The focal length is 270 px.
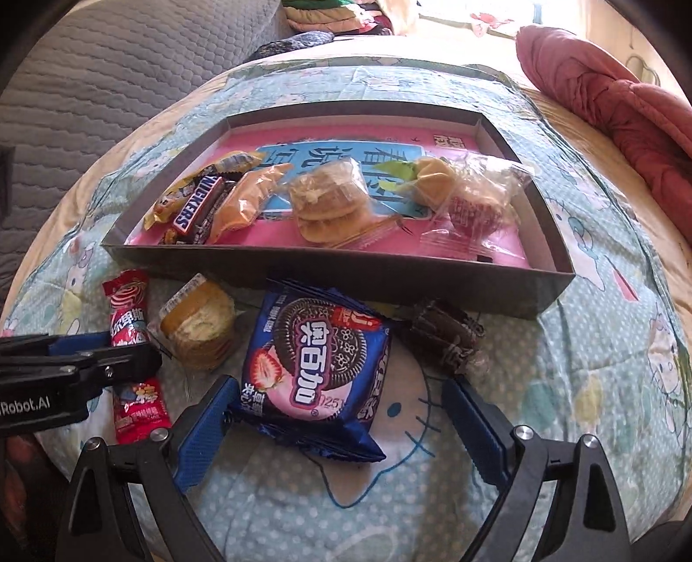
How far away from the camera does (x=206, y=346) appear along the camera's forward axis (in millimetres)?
102

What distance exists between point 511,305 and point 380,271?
0.236ft

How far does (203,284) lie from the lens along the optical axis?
0.371 feet

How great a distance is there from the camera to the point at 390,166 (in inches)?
6.19

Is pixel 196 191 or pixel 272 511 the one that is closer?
pixel 272 511

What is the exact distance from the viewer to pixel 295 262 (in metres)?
0.116

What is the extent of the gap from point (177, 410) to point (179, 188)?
0.165 metres

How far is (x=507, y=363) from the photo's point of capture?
10.8cm

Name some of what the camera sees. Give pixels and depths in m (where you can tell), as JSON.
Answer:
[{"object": "blue Oreo pack", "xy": [315, 372], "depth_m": 0.092}, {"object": "grey shallow box", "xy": [302, 270], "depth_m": 0.119}, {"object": "wrapped sponge cake", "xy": [200, 322], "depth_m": 0.103}, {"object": "grey quilted cover", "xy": [106, 76]}, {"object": "dark wrapped snack", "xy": [446, 335], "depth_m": 0.102}, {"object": "long red candy pack", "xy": [128, 320], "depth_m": 0.118}]

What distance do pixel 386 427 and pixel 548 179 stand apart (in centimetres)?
27.8

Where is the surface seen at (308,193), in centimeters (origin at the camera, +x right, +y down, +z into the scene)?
(-2.1, -4.9, 14.3)

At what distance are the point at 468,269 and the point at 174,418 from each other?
6.08 inches

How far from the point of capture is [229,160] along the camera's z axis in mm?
190

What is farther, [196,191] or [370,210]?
[196,191]

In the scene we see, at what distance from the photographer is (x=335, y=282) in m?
0.125

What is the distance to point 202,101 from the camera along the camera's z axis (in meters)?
0.445

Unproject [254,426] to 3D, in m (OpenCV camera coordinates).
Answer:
(-0.037, 0.057, 0.091)

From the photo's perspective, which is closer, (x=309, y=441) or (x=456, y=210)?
(x=309, y=441)
